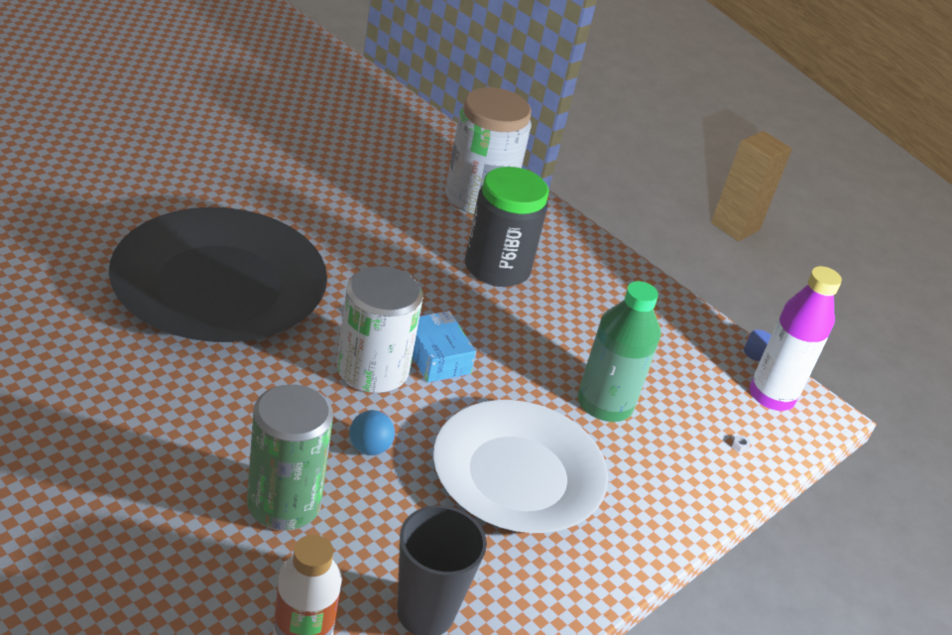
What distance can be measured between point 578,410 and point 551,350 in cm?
9.0

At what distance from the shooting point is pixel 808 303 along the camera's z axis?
3.982 ft

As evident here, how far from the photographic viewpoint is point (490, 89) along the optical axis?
1.437 metres

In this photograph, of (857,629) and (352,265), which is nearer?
(352,265)

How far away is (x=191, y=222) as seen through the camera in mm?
1341

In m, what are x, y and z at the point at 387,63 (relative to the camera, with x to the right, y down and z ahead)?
(-0.202, -0.580, 2.747)

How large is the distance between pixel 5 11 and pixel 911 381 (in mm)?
2134

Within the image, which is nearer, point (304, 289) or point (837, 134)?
point (304, 289)

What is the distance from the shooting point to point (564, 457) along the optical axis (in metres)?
1.176

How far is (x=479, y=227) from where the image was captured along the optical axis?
133.4 cm

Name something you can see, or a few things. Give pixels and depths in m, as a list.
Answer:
- nut (741,446): 1.227 m

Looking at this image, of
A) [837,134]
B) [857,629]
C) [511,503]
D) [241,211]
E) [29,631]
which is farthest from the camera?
[837,134]

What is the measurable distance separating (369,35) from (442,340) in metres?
1.675

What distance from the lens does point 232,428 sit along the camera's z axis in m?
1.140

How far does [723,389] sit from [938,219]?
239.4 cm

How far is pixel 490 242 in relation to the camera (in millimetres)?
1331

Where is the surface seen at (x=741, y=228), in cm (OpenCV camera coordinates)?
(69.1, -23.1, 314.1)

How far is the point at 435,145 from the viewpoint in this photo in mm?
1577
